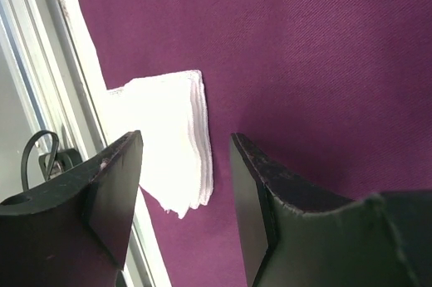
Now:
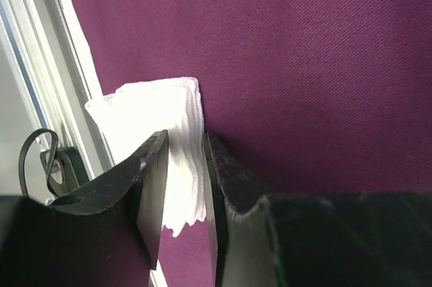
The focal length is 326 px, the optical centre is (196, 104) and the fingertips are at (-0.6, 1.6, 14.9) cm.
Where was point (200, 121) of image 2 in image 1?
[204, 109]
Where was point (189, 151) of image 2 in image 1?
[193, 137]
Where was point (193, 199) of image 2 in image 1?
[199, 182]
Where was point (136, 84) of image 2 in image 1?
[144, 78]
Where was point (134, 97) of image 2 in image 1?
[142, 90]
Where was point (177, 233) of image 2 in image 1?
[182, 216]
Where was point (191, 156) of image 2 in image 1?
[195, 142]
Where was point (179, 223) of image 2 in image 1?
[183, 207]
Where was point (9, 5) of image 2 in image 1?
[12, 14]
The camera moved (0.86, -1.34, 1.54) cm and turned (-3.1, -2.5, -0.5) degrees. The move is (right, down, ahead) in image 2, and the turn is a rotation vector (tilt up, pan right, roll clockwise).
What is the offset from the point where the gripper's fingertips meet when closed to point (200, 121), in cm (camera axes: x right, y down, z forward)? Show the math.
Match in image 1: (204, 109)
Lens distortion: small
With the camera's turn undone = (204, 109) rotated by (3.1, 2.5, 0.5) degrees = (218, 91)
Parallax in y = 91 - 121 = -30 px
Pixels from centre = 91 - 104 = -13 px
Depth = (focal length * move down - pixels from centre * move ahead) / parallax = (326 * (-1.34) - (-13) * 1.54) / (-30) = (-436.84 - (-20.02)) / (-30) = -416.82 / (-30) = 13.9 cm
Right of the camera = (x - centre x) * depth / focal length = (200 - 196) * 13.9 / 326 = 0.2 cm
Down from the camera = (y - centre y) * depth / focal length = (121 - 104) * 13.9 / 326 = 0.7 cm
Offset = (right, down, depth) - fingertips = (0.2, 0.7, 13.9) - (-0.6, 1.6, 14.9) = (0.8, -0.9, -1.0) cm
Between the fingers? maybe
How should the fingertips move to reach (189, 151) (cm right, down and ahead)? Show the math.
Match in image 1: (193, 137)
Lens distortion: small
With the camera's turn undone = (193, 137) rotated by (3.1, 2.5, 0.5) degrees = (207, 119)
Parallax in y = 119 - 151 = -32 px
Pixels from centre = 119 - 104 = 15 px
Depth = (focal length * move down - pixels from centre * move ahead) / parallax = (326 * (-1.34) - 15 * 1.54) / (-32) = (-436.84 - 23.1) / (-32) = -459.94 / (-32) = 14.4 cm
Right of the camera = (x - centre x) * depth / focal length = (189 - 196) * 14.4 / 326 = -0.3 cm
Down from the camera = (y - centre y) * depth / focal length = (151 - 104) * 14.4 / 326 = 2.1 cm
Offset = (right, down, depth) - fingertips = (-0.3, 2.1, 14.4) - (-0.6, 1.6, 14.9) = (0.3, 0.5, -0.5) cm
Between the fingers? yes
